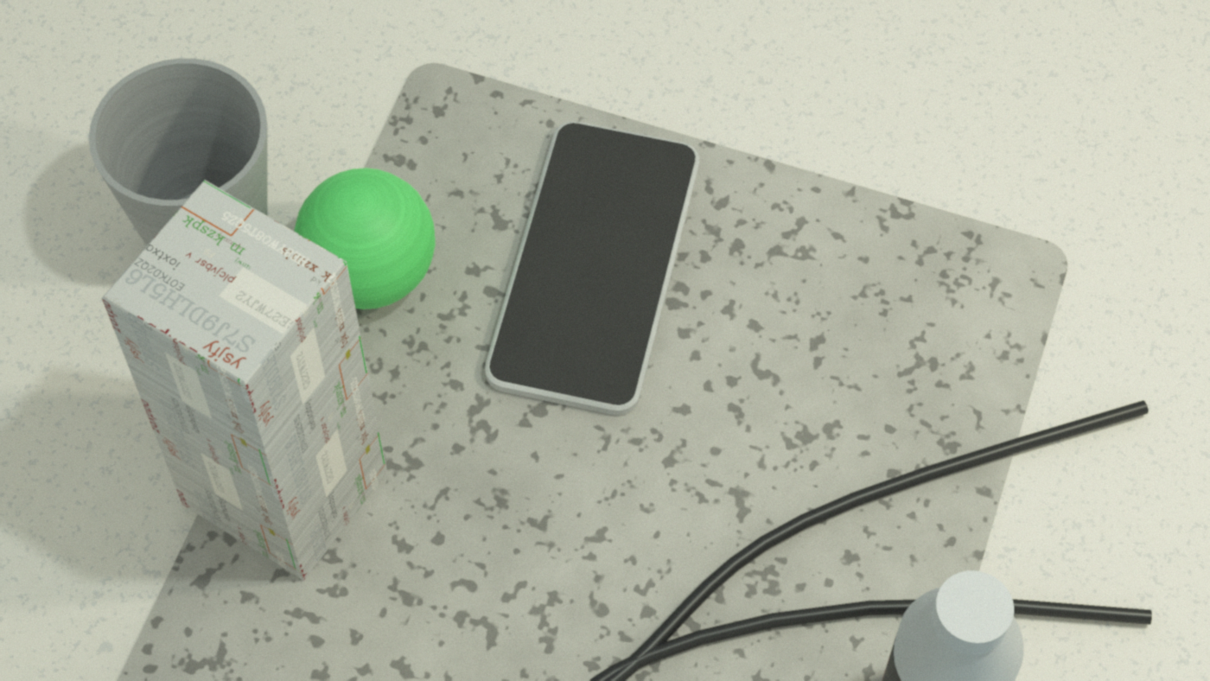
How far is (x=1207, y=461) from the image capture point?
104.5 centimetres

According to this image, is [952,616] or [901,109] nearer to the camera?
[952,616]

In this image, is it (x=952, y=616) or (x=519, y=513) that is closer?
(x=952, y=616)

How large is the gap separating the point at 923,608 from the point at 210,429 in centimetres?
29.8

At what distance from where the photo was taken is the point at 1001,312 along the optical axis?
3.551 feet

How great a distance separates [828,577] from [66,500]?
0.352 meters

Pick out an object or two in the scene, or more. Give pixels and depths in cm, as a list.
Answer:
- bottle (958, 633): 86.4 cm
- ball (372, 232): 103.0 cm

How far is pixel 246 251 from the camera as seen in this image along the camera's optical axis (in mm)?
874

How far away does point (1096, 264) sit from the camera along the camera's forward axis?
109.7 cm

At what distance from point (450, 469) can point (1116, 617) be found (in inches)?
12.16

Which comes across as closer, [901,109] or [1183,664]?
[1183,664]

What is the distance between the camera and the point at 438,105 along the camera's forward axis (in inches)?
44.90

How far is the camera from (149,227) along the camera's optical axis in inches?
40.64

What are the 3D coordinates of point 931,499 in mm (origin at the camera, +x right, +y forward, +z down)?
(150, 1035, 74)

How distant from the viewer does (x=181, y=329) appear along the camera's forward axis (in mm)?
858

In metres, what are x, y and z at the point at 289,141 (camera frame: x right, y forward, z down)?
(-0.159, 1.131, -0.100)

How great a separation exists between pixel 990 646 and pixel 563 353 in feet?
0.917

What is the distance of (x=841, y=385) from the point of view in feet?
3.488
